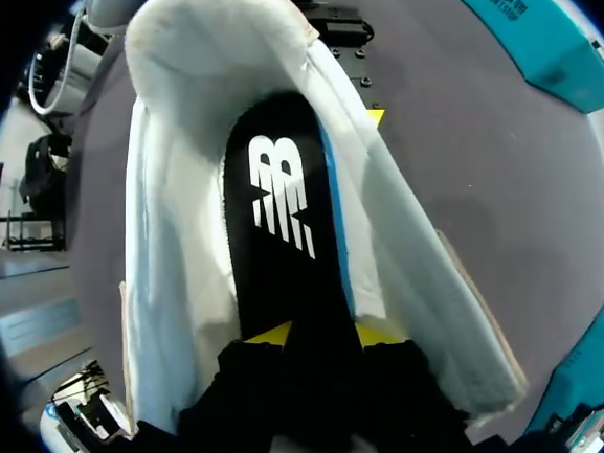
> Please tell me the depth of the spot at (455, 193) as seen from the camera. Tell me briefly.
Maybe 12.6cm.
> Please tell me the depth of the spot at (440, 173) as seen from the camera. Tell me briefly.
Maybe 12.8cm.
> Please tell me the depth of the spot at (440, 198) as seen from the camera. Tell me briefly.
Maybe 12.8cm.
